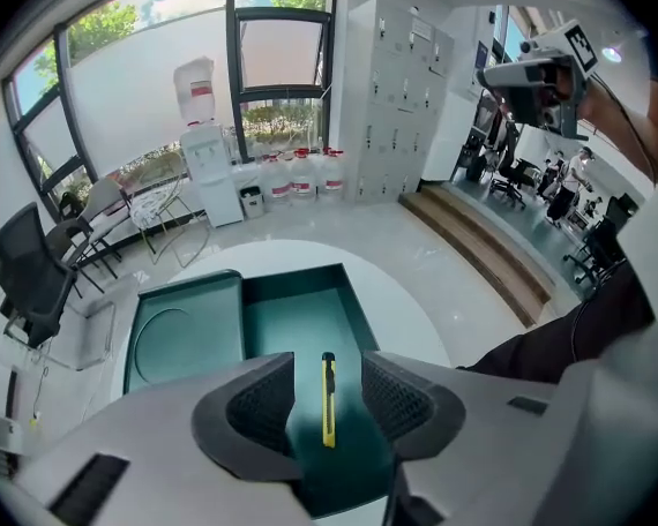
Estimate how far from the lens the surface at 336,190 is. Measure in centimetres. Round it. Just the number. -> 190
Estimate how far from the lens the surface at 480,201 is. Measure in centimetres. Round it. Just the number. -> 176
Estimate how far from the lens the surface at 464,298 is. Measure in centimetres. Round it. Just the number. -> 114
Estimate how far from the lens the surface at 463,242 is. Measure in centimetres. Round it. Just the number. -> 144
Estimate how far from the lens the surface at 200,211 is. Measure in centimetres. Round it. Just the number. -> 165
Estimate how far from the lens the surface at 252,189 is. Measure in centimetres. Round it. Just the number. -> 172
